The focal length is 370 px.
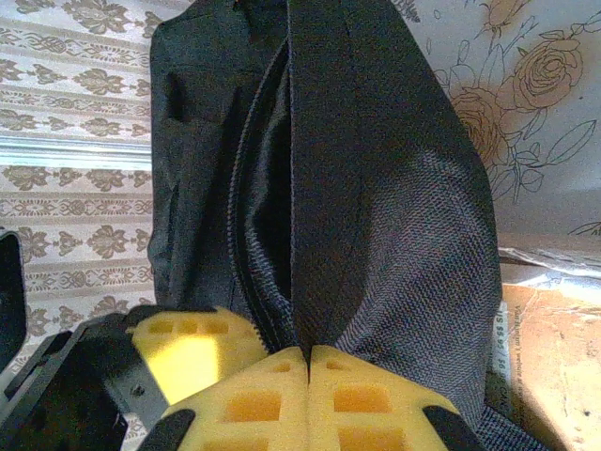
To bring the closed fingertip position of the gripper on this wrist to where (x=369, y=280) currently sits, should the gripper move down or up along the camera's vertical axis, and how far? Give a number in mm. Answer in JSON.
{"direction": "up", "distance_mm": 19}

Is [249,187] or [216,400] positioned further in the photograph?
[249,187]

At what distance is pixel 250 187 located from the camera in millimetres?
109

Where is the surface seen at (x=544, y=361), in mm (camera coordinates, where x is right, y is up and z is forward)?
(85, -48, 127)

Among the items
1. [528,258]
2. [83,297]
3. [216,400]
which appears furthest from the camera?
[83,297]

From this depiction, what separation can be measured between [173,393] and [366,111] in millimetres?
136

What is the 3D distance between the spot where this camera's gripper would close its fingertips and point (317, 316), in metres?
0.01

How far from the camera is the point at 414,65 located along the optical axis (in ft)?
0.39

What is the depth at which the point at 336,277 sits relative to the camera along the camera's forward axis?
104 millimetres

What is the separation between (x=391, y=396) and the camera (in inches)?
2.67

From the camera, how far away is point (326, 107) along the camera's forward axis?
0.10m

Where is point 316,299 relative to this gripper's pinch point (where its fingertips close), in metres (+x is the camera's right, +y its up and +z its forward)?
(0.002, 0.016, 0.005)

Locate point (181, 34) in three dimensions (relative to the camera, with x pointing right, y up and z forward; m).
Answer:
(-0.104, 0.164, 0.312)

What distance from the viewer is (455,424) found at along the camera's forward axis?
0.06 m

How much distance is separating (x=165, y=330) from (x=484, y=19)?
199mm

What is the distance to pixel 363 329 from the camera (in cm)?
11.3

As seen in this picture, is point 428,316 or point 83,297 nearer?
point 428,316

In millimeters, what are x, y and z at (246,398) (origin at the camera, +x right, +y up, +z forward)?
(-11, -34, 71)

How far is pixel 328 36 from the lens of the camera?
10.7cm

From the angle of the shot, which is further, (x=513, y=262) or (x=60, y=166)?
(x=60, y=166)

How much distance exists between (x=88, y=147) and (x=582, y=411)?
833mm

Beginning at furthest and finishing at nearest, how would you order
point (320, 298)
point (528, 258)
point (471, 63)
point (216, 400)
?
point (471, 63)
point (528, 258)
point (320, 298)
point (216, 400)

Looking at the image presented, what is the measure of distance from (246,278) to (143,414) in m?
0.10

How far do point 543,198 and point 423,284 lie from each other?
71 mm

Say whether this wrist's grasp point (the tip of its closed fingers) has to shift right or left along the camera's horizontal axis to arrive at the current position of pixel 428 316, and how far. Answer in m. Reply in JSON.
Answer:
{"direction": "right", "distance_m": 0.039}

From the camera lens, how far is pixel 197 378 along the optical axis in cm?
15.3

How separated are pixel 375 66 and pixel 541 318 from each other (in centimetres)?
10.3
